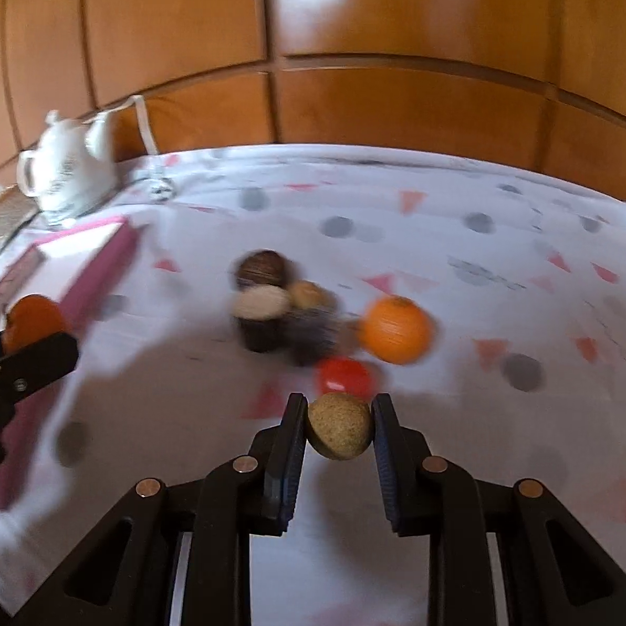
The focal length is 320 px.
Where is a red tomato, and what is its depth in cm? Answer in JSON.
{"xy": [338, 375], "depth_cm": 15.4}
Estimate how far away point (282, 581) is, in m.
0.10
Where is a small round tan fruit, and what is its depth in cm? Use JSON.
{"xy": [341, 427], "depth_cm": 10.3}
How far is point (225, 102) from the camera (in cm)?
38.4
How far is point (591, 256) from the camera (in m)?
0.26
